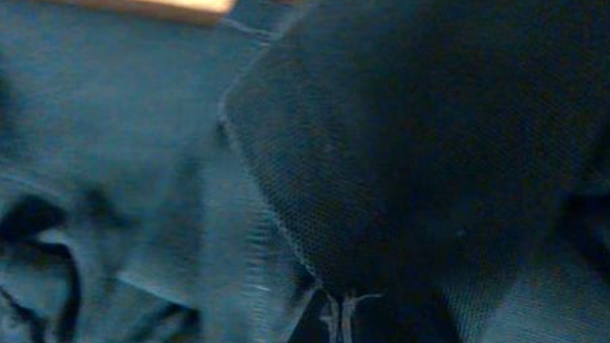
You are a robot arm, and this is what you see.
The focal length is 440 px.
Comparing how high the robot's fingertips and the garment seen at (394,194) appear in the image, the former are lower.
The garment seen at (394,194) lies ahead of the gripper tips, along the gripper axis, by 0.030m.
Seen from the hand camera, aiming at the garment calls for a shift up.
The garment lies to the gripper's right.
